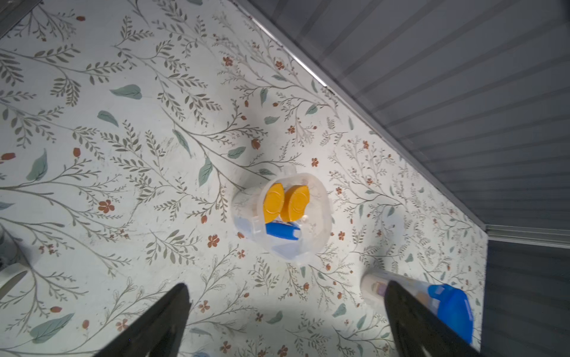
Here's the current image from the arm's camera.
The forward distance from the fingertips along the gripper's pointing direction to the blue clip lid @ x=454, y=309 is 11 centimeters.
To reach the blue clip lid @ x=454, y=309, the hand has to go right.
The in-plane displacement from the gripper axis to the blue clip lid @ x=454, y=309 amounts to 24 centimeters right and 19 centimeters down.
